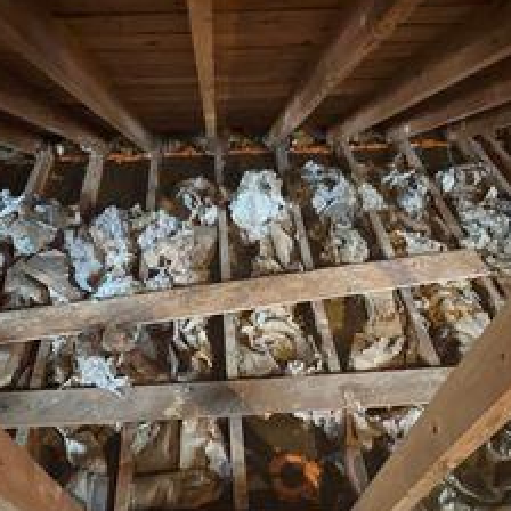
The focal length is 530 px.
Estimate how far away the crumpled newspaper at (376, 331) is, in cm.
229.9
